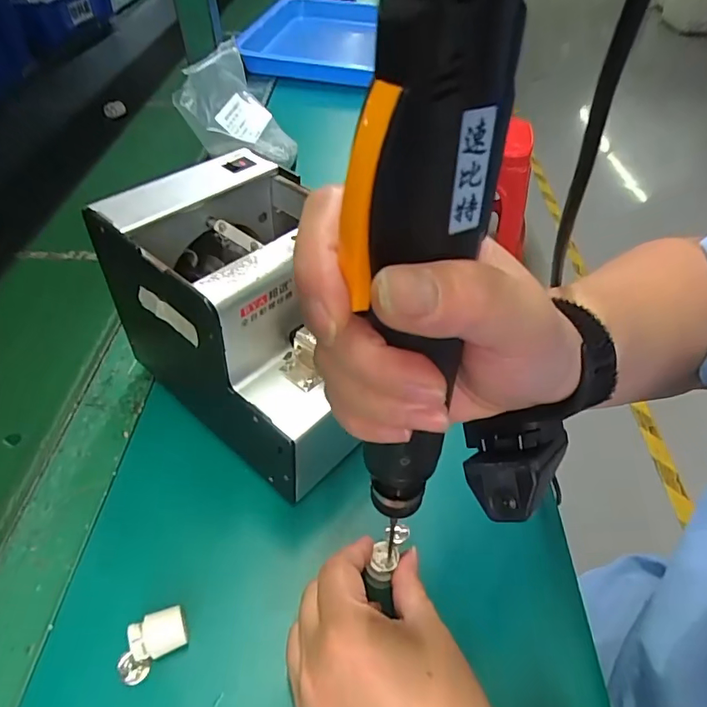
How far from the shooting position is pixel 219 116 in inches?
21.89

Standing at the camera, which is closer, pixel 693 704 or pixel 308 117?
pixel 693 704

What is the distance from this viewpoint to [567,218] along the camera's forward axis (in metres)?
0.217

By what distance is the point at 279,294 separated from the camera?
0.283 metres

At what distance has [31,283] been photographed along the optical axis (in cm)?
52.0

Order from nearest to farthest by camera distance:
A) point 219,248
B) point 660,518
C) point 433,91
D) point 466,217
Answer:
point 433,91 < point 466,217 < point 219,248 < point 660,518

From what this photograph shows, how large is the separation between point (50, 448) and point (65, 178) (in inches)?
25.62

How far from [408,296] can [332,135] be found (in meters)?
0.841

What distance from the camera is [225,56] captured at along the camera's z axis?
56.9 cm

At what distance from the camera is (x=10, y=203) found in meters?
0.841

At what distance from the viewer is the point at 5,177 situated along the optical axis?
805 millimetres

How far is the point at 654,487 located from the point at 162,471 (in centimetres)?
45.5

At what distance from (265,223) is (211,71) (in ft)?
0.922

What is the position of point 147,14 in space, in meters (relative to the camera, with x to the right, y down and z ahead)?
(-0.497, -0.816, 1.189)

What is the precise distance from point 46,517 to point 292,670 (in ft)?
0.620

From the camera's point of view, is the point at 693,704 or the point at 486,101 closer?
the point at 486,101

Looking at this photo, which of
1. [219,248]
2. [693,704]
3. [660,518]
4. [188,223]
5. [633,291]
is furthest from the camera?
[660,518]

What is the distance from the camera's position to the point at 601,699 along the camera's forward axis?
0.266 metres

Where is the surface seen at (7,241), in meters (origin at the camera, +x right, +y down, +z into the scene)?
(-0.623, -0.202, 0.890)

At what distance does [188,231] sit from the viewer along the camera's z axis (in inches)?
12.57

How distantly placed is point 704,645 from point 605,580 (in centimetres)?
26.3

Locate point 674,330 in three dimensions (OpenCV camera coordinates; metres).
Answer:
(0.179, -0.013, 0.275)

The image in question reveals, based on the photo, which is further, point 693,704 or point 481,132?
point 693,704
